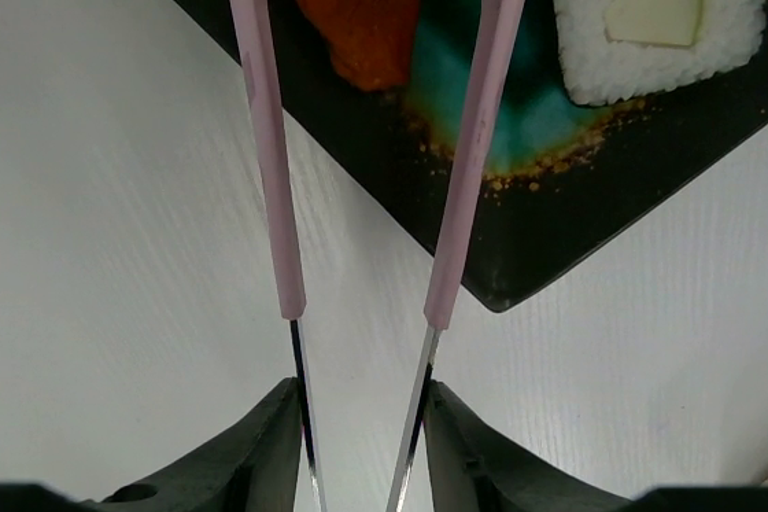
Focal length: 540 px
what sideways move puts the gripper in line with the food near (608, 69) in metres? A rough figure will do. Positive means left. -0.05
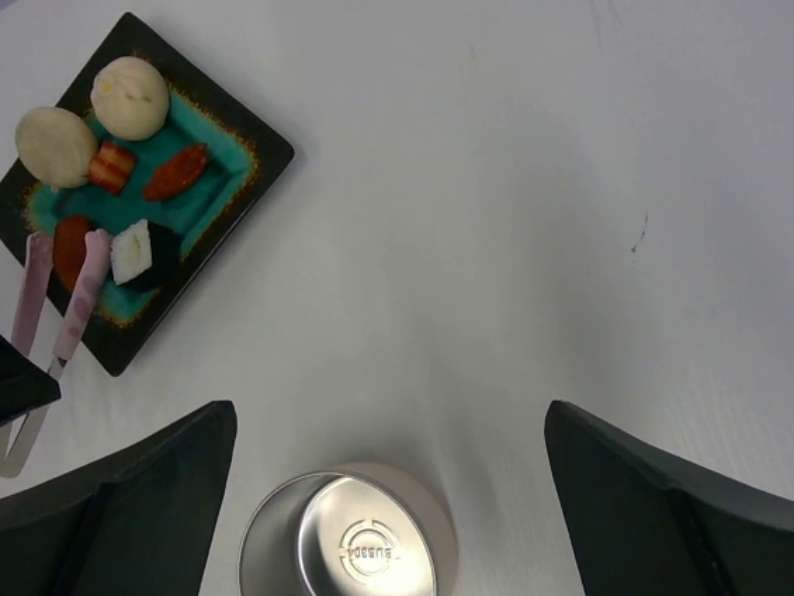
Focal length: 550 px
what sideways move puts the gripper in line with the food near (128, 97) in metres? A rough figure will do. Use signs: + is left. 0.19
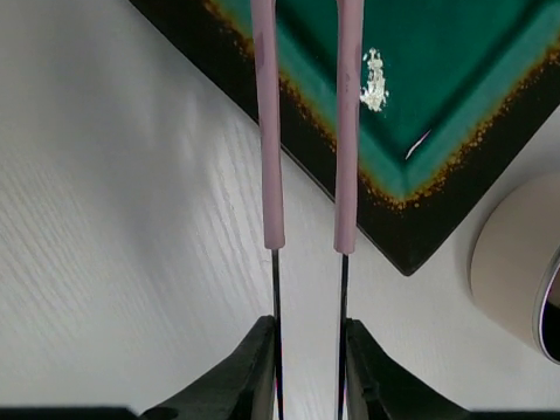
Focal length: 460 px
what sideways move puts the gripper in line with the teal tray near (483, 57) in metres? A rough figure will do. Positive means left. -0.09
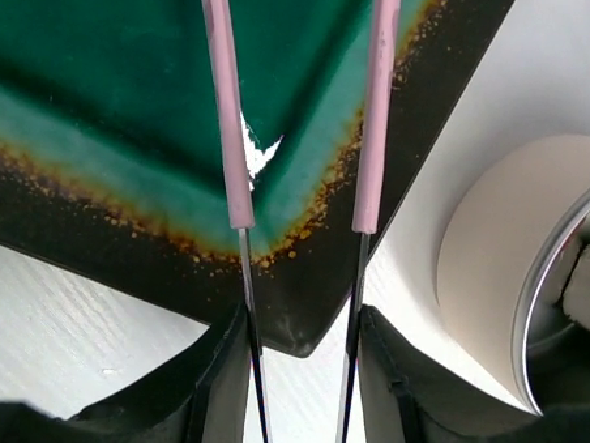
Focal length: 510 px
what sideways move puts the gripper in line with the teal tray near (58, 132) in metres? A rough figure will do. Use signs: + is left. 0.08
